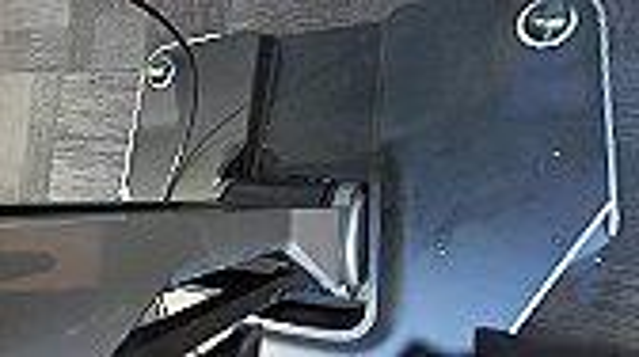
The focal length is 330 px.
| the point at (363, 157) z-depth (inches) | 17 |
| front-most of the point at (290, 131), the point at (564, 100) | point at (564, 100) |
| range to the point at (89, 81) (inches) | 39 |
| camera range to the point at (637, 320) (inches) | 16 |
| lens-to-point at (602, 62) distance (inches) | 13 |
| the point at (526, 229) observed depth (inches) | 13 |
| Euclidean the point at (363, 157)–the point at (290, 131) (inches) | 5 |
